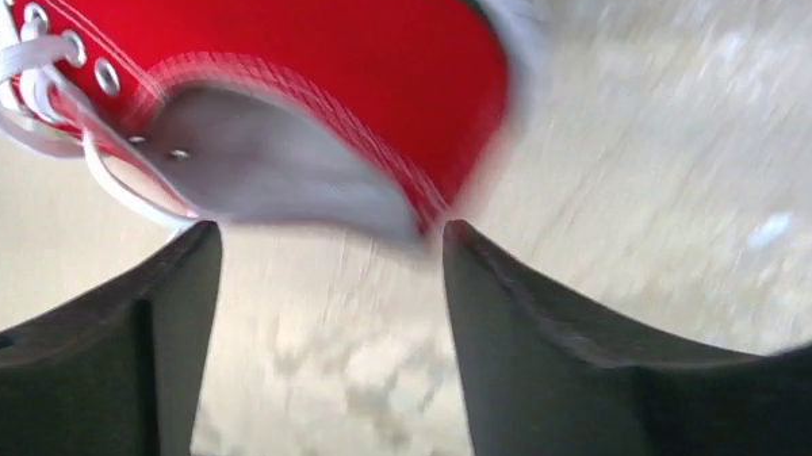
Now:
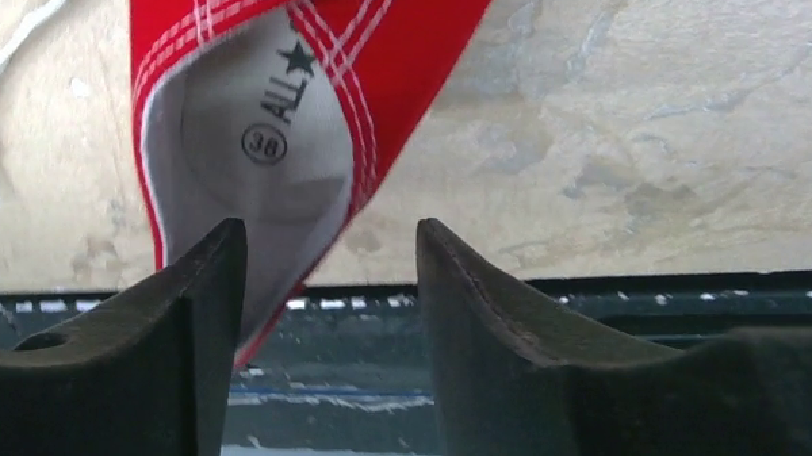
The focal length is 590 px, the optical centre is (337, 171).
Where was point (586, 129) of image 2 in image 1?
[430, 435]
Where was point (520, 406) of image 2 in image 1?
on the gripper
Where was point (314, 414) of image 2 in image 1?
out of view
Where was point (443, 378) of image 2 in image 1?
on the gripper
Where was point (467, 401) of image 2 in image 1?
on the gripper
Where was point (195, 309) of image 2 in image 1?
on the gripper
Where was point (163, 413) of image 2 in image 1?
on the gripper
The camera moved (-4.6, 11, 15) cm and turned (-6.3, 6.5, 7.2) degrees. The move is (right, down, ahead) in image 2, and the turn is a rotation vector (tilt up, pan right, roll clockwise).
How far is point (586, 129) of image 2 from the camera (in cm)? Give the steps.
Same point in image 1: (430, 435)
Lens distortion: small
With the camera's turn undone = (430, 435) rotated by (6.3, -6.5, -7.2) degrees = (387, 349)
Disparity in y = 349 - 129 = 220 px
Pixels from centre = 349 - 171 = 178 px
Depth = (focal length · move down - pixels from centre · move ahead) / disparity = (590 · 11 - 178 · 15) / 220 = (6490 - 2670) / 220 = 3820 / 220 = 17.4 cm
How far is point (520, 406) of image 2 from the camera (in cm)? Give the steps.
Same point in image 1: it moves with the camera, so can't triangulate
Depth by eye ≈ 6.5 cm
